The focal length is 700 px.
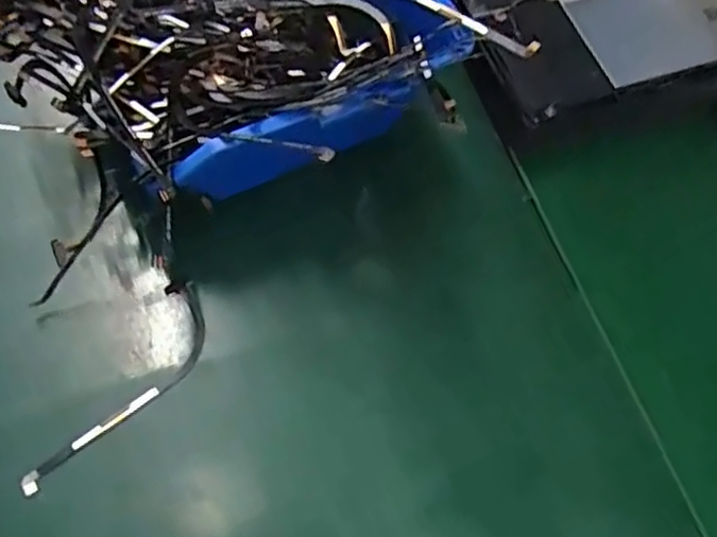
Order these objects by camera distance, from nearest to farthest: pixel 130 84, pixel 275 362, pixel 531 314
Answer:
pixel 130 84 → pixel 275 362 → pixel 531 314

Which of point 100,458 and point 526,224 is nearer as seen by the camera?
point 100,458

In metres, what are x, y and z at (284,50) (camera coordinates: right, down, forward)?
(-0.027, -0.078, 0.251)

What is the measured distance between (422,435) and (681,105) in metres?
0.180

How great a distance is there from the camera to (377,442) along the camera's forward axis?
0.839 feet

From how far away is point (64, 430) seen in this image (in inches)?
9.22

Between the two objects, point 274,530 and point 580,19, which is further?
point 580,19

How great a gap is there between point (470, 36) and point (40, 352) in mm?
187

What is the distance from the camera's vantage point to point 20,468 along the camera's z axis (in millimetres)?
227

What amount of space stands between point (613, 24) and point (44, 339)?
26.9 centimetres

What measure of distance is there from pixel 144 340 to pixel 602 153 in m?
0.202

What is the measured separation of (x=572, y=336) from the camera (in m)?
0.283

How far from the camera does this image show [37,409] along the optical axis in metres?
0.238

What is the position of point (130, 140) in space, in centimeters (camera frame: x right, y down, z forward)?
(-7.1, -4.0, 21.7)

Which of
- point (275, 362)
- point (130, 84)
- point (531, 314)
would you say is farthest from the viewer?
point (531, 314)

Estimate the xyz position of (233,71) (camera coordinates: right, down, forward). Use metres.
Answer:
(-0.043, -0.067, 0.239)

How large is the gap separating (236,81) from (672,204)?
194mm

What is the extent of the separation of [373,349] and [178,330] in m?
0.073

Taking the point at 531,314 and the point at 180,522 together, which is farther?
the point at 531,314

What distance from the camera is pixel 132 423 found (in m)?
0.237

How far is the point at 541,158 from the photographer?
0.298 m

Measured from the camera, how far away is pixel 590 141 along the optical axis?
0.988ft

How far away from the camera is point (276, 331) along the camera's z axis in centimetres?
26.2
